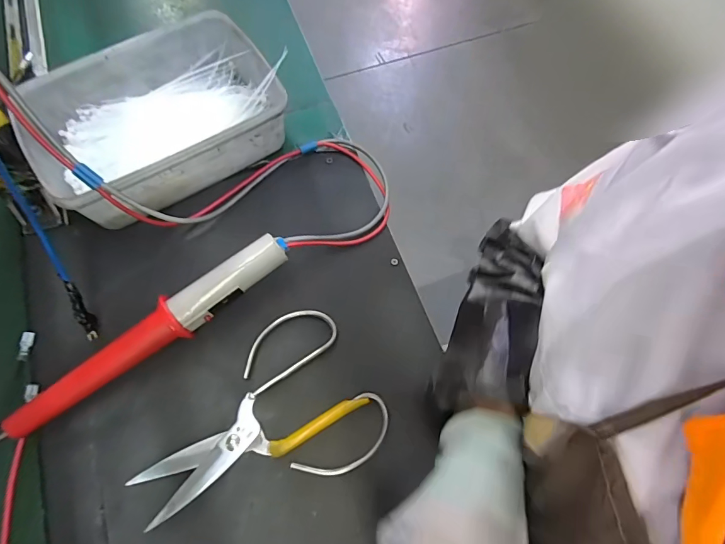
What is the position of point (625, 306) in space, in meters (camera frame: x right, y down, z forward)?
(0.125, 0.016, 0.187)

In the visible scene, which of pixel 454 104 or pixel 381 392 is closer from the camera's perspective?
pixel 381 392

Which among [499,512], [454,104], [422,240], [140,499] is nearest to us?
[499,512]

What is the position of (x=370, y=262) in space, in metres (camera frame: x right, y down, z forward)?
(0.007, -0.009, 0.376)

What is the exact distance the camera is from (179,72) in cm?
41.6

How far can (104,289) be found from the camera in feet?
1.146

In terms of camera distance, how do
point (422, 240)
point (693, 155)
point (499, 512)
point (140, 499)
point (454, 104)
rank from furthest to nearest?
1. point (454, 104)
2. point (422, 240)
3. point (140, 499)
4. point (499, 512)
5. point (693, 155)

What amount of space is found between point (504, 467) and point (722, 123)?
202mm

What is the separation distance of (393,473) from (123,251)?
1.039 ft

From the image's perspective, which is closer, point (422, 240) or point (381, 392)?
point (381, 392)

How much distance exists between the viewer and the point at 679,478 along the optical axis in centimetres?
18.4

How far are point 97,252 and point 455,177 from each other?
107.8 cm

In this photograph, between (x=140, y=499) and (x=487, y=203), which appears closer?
(x=140, y=499)

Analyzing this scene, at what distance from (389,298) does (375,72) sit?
1.300 metres

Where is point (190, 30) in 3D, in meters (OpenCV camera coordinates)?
(-0.179, -0.251, 0.392)

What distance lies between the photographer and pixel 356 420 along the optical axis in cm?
31.9

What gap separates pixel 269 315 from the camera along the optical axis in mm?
350

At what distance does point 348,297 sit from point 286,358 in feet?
0.261

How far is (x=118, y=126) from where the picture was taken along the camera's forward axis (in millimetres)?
389

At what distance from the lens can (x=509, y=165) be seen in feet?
4.059

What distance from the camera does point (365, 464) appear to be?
30.6 cm

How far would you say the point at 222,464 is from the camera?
29.9 centimetres

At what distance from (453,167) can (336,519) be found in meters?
1.130
